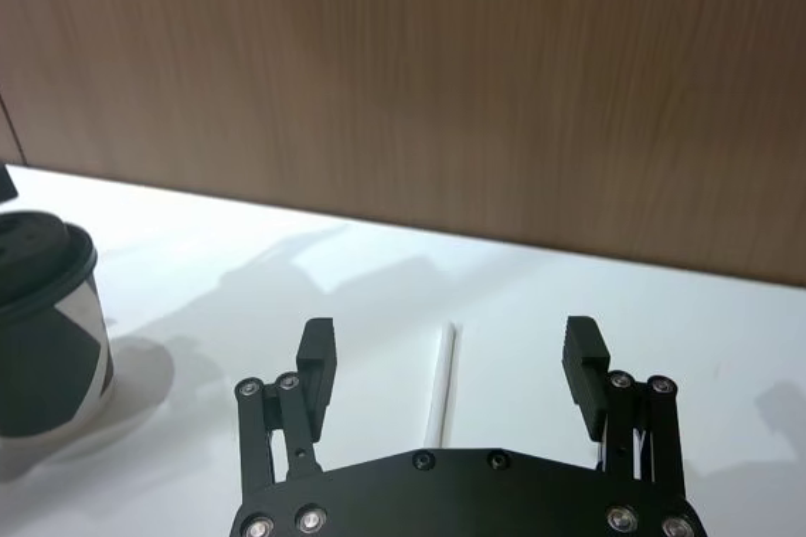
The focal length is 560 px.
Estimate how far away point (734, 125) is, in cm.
35.5
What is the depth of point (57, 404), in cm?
27.9
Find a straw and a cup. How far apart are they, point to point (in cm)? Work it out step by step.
Straw: at (442, 380), depth ≈ 32.6 cm
Cup: at (24, 322), depth ≈ 24.9 cm
Gap in the image plane ≈ 19.8 cm
Depth gap = 32.6 - 24.9 = 7.7 cm
Straight-line distance = √(gap in the image plane² + depth gap²) = √(19.8² + 7.7²) = 21.2 cm
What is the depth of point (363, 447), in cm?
29.0
